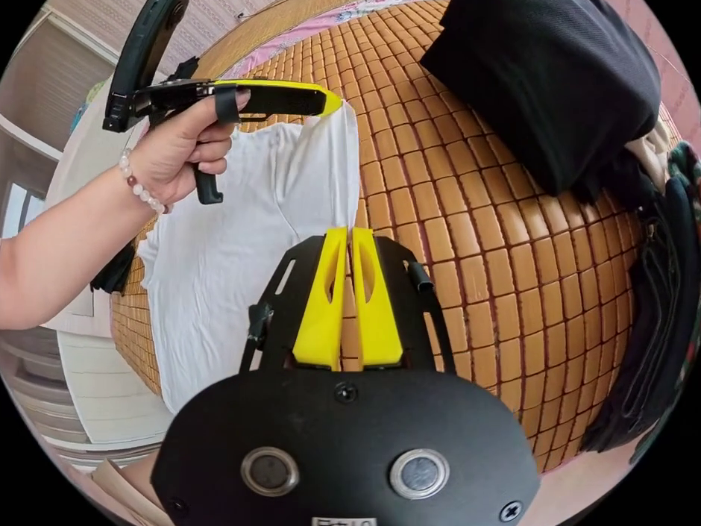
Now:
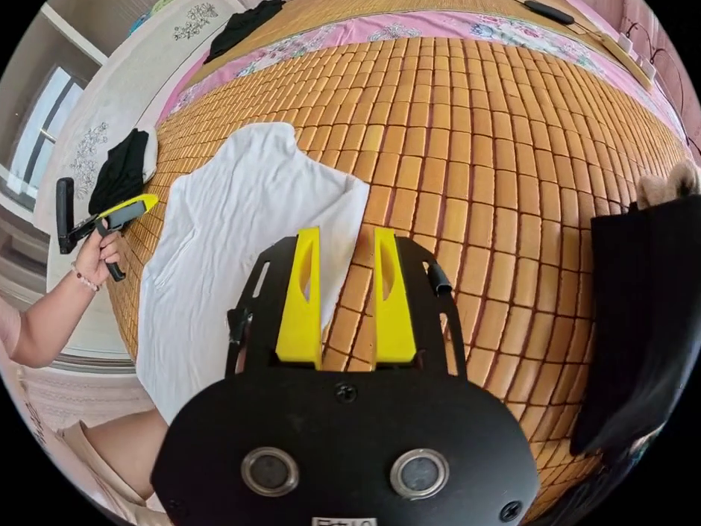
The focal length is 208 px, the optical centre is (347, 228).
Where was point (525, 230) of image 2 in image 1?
[384, 94]
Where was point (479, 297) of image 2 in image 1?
[369, 135]
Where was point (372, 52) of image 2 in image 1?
[273, 64]
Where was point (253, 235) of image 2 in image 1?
[226, 194]
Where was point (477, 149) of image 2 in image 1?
[343, 77]
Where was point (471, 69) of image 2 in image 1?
[335, 43]
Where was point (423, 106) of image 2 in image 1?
[308, 75]
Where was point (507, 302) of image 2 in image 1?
[389, 128]
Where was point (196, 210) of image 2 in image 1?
[181, 214]
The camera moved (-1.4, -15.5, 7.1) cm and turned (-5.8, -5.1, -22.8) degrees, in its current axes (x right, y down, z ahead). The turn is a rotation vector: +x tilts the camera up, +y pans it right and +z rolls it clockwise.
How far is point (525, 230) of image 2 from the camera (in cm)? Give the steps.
Match in image 1: (384, 94)
Lens distortion: too large to triangulate
Depth: about 13.2 cm
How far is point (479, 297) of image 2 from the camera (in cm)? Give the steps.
Match in image 1: (369, 135)
Lens distortion: too large to triangulate
Depth: about 13.3 cm
